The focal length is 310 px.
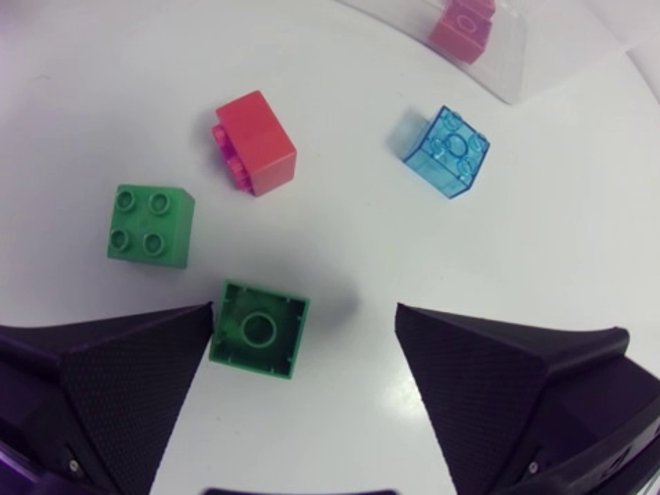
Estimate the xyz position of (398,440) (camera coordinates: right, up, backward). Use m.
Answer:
(0.036, -0.098, -0.134)

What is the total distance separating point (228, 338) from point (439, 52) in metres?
0.19

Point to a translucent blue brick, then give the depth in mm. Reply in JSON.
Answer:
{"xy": [444, 149], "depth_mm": 132}

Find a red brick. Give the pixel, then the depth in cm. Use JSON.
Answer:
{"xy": [465, 29], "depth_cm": 13.1}

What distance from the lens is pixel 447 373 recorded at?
75 millimetres

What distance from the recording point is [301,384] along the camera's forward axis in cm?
13.0

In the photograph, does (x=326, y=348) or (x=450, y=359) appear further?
(x=326, y=348)

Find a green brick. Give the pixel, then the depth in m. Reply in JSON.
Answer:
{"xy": [259, 327], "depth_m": 0.112}

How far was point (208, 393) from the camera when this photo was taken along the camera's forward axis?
123 mm

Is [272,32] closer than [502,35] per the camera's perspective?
Yes

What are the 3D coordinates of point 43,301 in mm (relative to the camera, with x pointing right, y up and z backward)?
(-149, -32, -111)

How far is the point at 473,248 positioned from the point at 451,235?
15 mm

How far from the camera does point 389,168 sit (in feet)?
0.48

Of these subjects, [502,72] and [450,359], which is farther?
[502,72]

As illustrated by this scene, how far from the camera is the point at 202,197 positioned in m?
0.13

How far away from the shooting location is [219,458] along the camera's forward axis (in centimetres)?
12.0

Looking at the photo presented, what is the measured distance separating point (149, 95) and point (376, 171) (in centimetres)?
12.5

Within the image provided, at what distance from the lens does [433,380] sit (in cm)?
8.2

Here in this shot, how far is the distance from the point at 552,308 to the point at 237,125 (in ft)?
0.65

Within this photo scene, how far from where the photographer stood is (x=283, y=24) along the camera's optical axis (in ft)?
0.48
